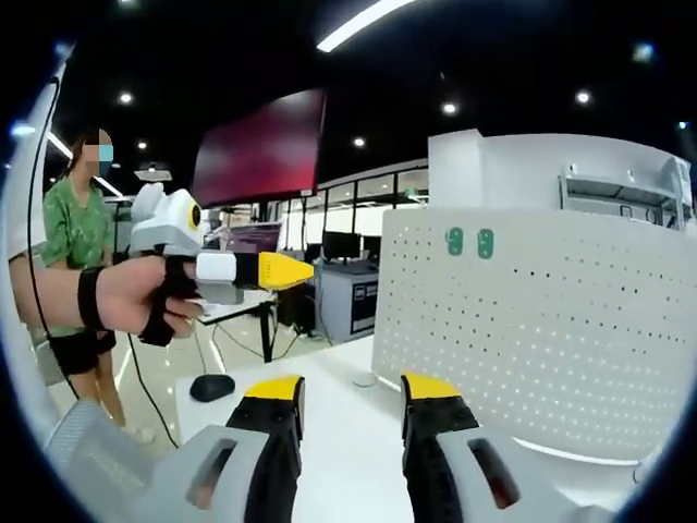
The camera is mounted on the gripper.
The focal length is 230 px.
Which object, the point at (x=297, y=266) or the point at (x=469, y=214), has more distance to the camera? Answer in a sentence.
It would be the point at (x=469, y=214).

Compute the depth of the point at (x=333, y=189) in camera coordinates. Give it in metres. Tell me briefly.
About 5.13 m.

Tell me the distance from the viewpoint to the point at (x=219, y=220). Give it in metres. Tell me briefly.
Somewhere near 4.89 m.

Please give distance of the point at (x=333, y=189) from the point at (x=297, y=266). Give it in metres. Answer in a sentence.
The distance is about 5.30 m.

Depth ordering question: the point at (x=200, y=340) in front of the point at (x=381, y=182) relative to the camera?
Yes.

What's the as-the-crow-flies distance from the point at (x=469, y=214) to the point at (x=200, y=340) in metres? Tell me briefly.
Estimated: 2.65 m.

